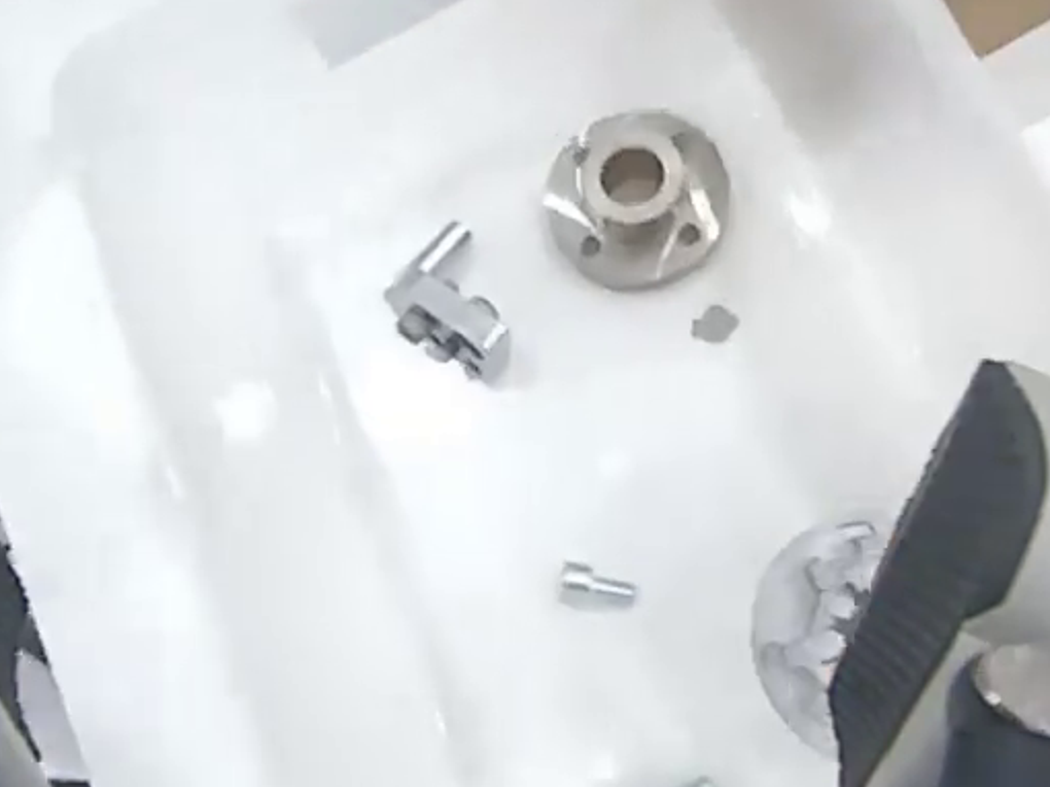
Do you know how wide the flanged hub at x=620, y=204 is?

Roughly 0.057 meters.

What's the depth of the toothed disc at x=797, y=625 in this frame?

Roughly 0.284 meters.

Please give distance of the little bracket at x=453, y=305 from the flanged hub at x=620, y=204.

Roughly 0.060 meters.

